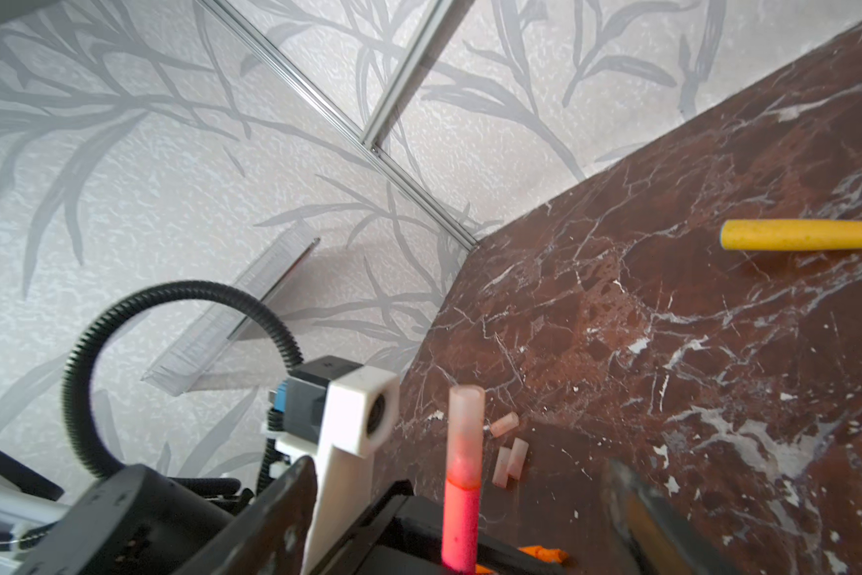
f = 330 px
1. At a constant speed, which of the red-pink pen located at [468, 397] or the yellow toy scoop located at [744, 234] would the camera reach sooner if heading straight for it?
the red-pink pen
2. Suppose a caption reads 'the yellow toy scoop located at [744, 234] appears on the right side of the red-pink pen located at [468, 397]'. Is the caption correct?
yes
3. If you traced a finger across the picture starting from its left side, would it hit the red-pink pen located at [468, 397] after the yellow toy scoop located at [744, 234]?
no
